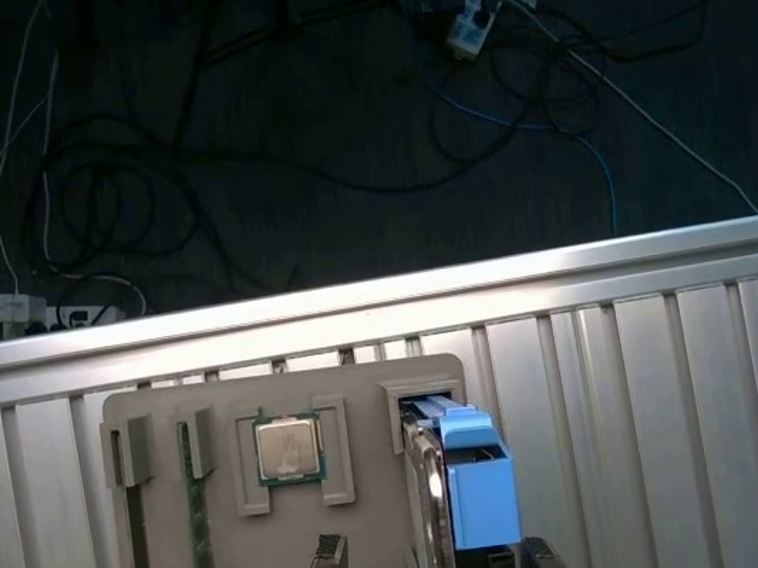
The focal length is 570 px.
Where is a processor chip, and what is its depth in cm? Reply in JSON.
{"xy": [289, 447], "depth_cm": 30.8}
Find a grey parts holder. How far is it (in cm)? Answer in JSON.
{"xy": [219, 535], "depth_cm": 31.7}
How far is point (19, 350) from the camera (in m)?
0.323
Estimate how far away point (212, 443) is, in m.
0.314
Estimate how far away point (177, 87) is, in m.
1.152
